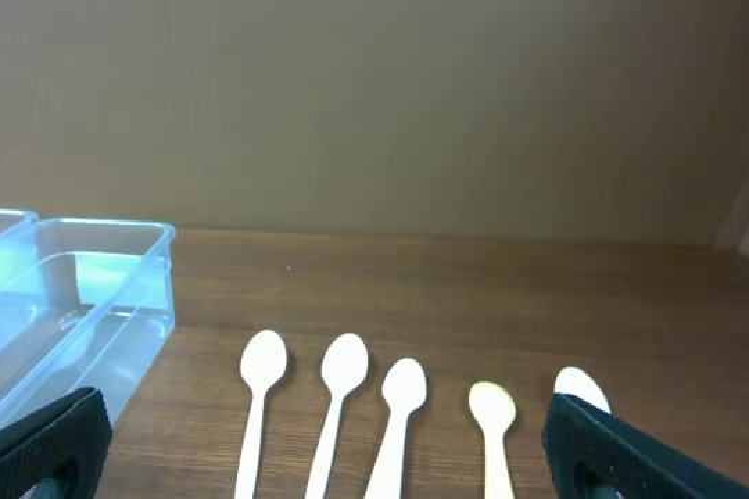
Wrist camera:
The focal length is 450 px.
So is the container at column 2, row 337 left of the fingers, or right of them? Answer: left
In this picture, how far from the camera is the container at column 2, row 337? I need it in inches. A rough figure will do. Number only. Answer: 16
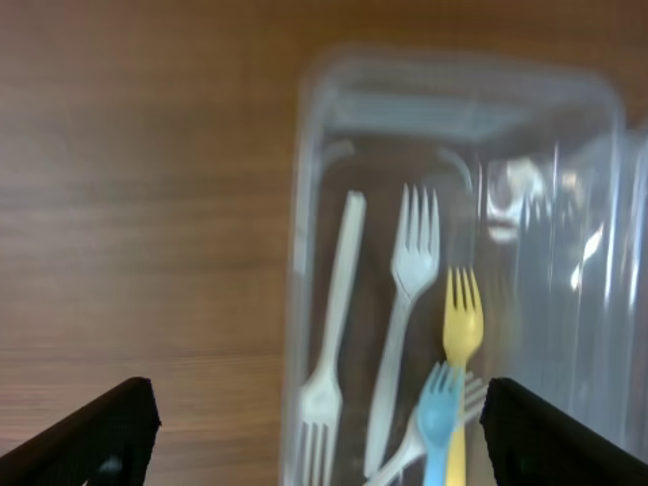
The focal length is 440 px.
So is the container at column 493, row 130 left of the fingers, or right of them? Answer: right
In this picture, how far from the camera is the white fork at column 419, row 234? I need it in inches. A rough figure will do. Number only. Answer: 11
